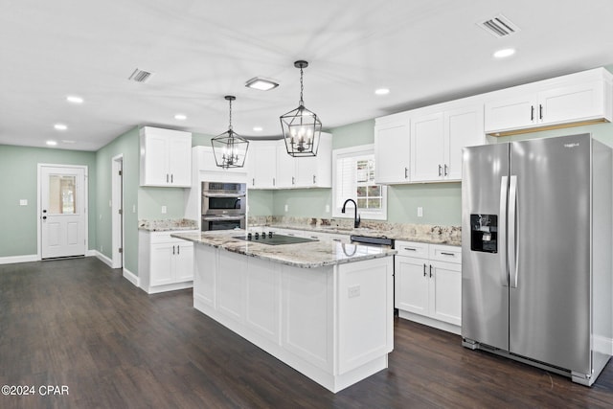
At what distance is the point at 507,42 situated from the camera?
272 centimetres

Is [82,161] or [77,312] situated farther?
[82,161]

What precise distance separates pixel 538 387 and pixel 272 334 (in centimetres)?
205

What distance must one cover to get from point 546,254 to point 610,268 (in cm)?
74

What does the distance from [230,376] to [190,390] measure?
316mm

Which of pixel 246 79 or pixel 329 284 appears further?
pixel 246 79

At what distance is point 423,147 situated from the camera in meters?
4.20

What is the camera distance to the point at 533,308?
9.42ft

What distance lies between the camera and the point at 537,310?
2.85 m

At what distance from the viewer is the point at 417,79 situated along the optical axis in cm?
357

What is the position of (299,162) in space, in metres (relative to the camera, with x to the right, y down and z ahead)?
(-0.12, -0.72, 6.09)

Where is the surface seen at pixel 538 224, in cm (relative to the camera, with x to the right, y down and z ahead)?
(185, 16, 285)

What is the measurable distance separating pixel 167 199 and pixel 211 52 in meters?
3.61

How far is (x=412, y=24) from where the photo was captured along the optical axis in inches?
97.1

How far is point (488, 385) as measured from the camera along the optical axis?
2645mm

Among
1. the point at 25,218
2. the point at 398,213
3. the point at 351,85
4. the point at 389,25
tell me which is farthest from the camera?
the point at 25,218

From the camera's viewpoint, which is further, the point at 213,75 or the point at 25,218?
the point at 25,218

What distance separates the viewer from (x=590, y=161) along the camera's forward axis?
2.62m

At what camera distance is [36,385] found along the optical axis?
2666mm

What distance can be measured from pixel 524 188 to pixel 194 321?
3561 millimetres

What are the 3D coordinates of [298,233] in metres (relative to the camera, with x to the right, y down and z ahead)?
(-0.13, 0.46, 5.68)

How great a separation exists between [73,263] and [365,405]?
741 centimetres

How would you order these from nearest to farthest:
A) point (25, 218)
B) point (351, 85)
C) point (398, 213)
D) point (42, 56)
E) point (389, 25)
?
point (389, 25), point (42, 56), point (351, 85), point (398, 213), point (25, 218)
